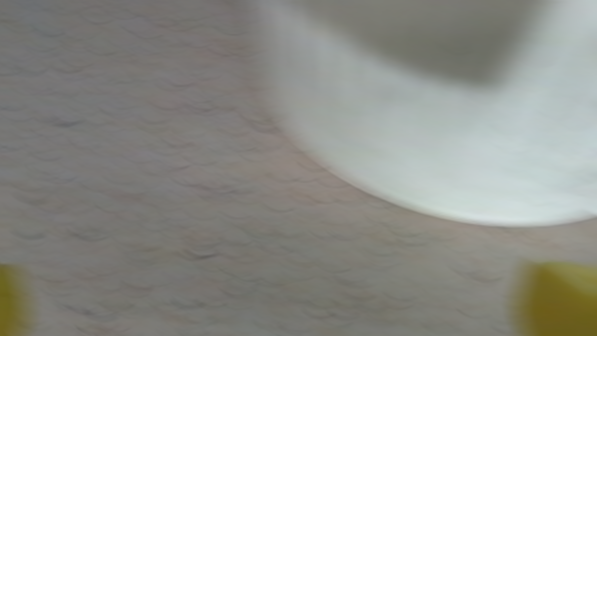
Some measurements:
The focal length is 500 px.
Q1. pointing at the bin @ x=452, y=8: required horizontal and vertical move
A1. Right 1.8 inches, up 1.5 inches

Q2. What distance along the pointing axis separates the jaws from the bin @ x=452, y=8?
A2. Approximately 2.1 inches

